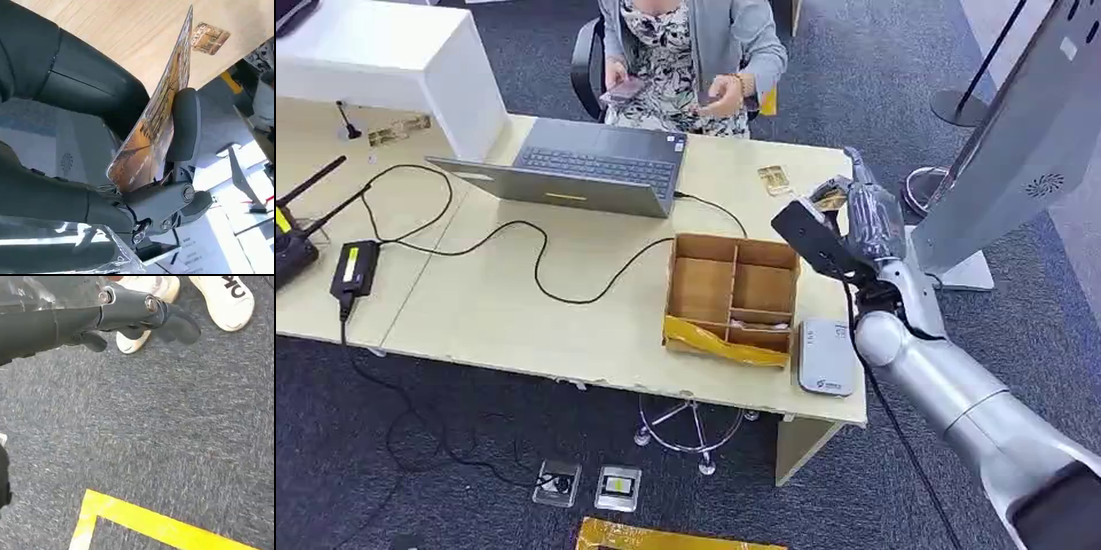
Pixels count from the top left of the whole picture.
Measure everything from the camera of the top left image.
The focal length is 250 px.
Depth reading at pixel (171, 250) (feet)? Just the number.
3
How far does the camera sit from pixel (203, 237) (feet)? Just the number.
16
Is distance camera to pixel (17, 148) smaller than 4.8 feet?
No.
